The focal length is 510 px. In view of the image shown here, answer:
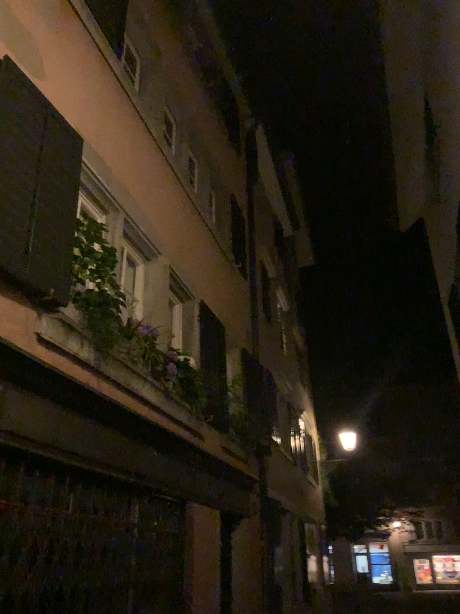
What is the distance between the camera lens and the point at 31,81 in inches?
128

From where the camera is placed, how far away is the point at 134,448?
3.78 meters

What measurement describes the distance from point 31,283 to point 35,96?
1273mm

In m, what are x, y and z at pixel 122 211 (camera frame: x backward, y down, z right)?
(-4.54, -0.79, -0.95)

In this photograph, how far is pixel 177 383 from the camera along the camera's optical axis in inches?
180

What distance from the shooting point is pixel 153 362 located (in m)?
4.22

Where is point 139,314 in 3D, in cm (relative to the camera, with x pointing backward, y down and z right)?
(-500, 13, -88)

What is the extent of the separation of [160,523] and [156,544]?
18 cm

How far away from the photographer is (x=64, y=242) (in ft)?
10.5

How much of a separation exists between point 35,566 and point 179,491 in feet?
6.35

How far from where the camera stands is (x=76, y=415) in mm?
3133

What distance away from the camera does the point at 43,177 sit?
3127 millimetres

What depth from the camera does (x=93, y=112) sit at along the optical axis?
4.14 m

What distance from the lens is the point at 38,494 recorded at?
2.96 metres

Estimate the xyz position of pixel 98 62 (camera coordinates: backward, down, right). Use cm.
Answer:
(-459, -213, -117)
